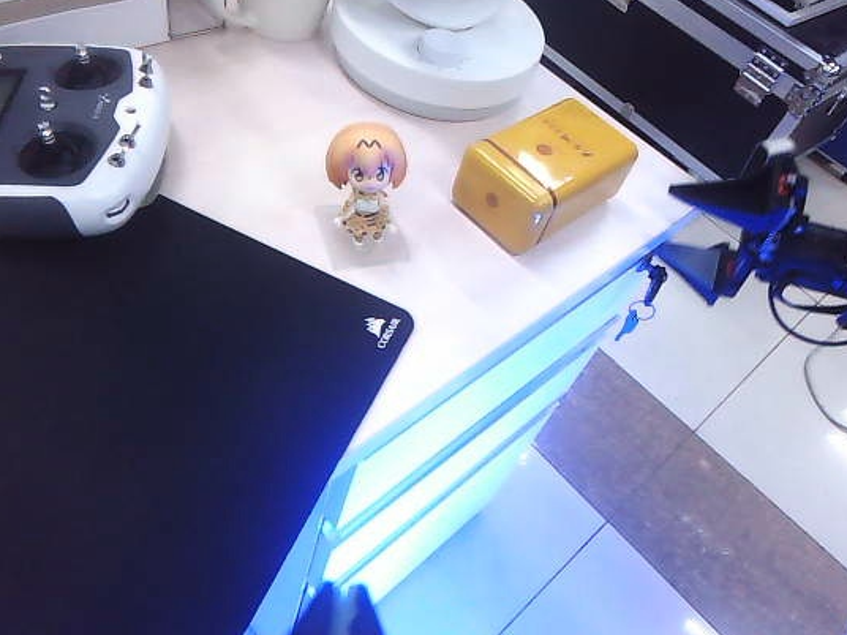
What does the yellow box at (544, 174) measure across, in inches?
3.7

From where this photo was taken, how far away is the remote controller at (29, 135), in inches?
18.5

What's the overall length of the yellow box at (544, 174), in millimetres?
150

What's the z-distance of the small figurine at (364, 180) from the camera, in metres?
0.487

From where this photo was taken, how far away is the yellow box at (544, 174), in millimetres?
548

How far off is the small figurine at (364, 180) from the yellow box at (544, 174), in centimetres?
14.8

